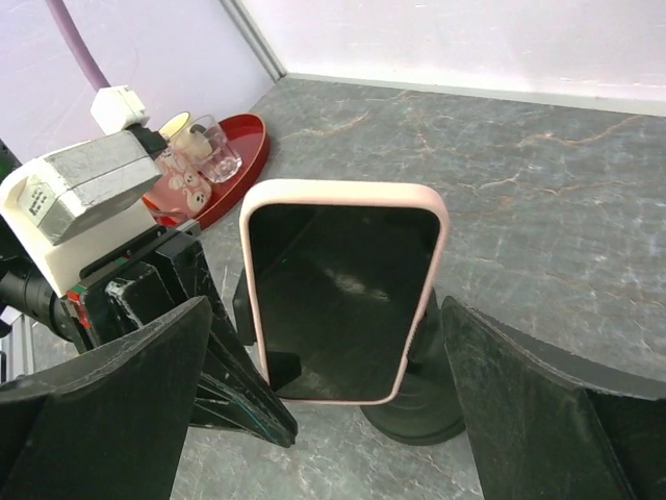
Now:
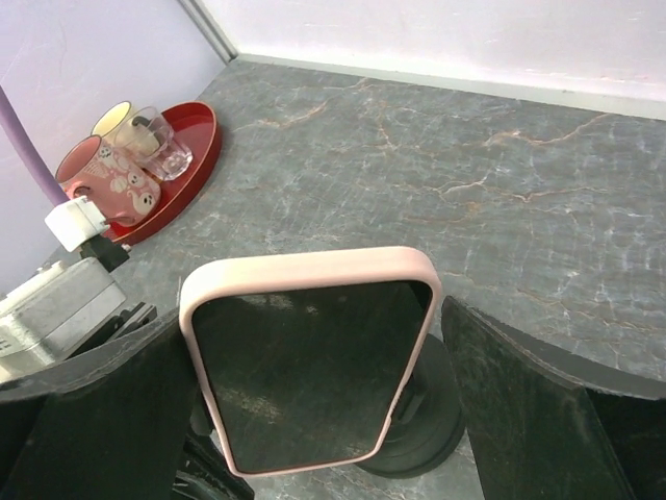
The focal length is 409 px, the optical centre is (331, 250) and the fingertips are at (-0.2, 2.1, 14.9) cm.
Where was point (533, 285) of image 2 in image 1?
[561, 269]
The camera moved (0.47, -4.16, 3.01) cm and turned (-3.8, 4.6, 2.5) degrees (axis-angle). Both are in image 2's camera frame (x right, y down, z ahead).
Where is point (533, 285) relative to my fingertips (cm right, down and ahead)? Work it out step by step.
Same point in image 1: (561, 269)
Lens distortion: small
With the camera's turn undone = (561, 269) rotated by (3.8, -4.6, -2.5) degrees = (520, 233)
Shift in y = 233 - 285 = -52 px
Pixels from centre = 233 - 250 = -17 px
Depth = (focal length * move down - pixels from centre * move ahead) / shift = (409 * (-4.16) - (-17) * 3.01) / (-52) = (-1701.44 - (-51.17)) / (-52) = -1650.27 / (-52) = 31.7 cm
Right of the camera = (x - centre x) * depth / focal length = (533 - 331) * 31.7 / 409 = 15.7 cm
Down from the camera = (y - centre y) * depth / focal length = (285 - 250) * 31.7 / 409 = 2.7 cm
From the fingertips = (right, down, depth) - fingertips = (15.7, 2.7, 31.7) - (-0.2, 2.1, 14.9) = (15.9, 0.6, 16.8) cm
Between the fingers? no
